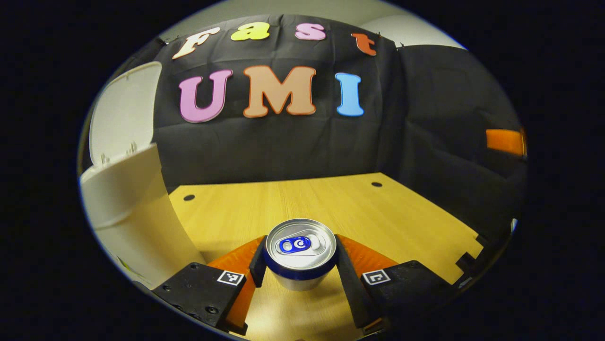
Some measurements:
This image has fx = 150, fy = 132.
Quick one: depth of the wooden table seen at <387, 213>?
It's 43.3 centimetres away.

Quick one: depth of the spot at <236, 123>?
It's 63.1 centimetres away.

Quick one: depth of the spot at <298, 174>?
It's 78.8 centimetres away.

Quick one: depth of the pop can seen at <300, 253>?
It's 11.1 centimetres away.

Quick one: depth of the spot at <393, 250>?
It's 27.0 centimetres away.

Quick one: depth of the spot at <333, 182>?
It's 69.6 centimetres away.

